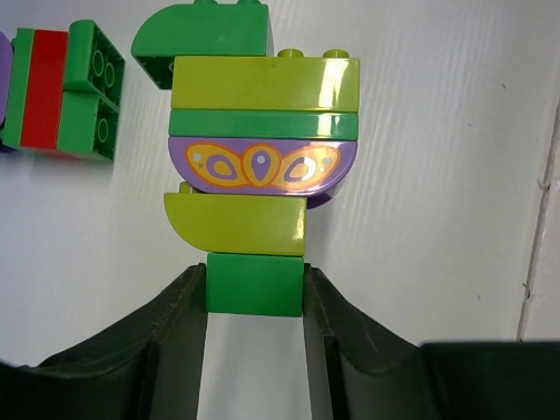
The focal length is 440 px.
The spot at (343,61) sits 14.5 centimeters from the camera.
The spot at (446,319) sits 25.1 centimeters from the camera.
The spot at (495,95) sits 26.3 centimeters from the camera.
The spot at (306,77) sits 14.5 centimeters from the camera.
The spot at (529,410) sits 3.0 centimeters from the camera.
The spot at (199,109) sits 14.6 centimeters from the camera.
